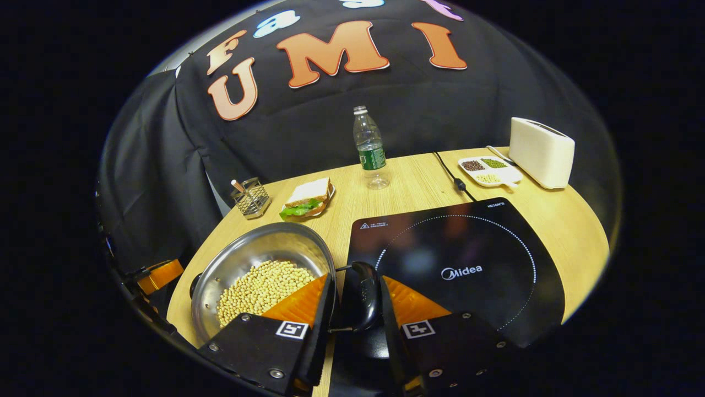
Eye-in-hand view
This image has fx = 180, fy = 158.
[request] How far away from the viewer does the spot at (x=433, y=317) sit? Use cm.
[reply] ~7.1 cm
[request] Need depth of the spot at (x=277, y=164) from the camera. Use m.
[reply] ~0.663 m
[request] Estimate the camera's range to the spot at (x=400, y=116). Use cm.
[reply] ~51.1 cm
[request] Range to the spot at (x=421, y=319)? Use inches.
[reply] ~2.8 in
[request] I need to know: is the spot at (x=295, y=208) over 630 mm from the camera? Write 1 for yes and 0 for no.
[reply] 0
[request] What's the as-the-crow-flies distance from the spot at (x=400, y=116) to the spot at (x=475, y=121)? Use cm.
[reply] ~29.9 cm
